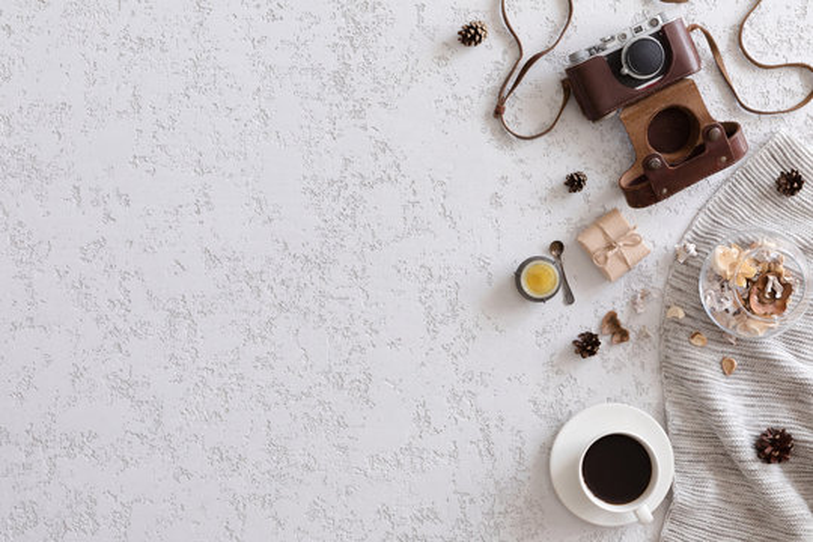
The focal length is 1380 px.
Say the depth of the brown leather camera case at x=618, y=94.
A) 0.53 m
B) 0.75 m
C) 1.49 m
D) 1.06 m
C
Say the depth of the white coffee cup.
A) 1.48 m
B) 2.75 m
A
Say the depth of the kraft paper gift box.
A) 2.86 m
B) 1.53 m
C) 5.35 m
B
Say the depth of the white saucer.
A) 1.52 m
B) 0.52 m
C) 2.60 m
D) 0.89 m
A
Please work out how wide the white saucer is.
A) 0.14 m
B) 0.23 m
A
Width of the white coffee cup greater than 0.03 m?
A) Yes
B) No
A
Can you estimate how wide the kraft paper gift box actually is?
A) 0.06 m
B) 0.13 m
A
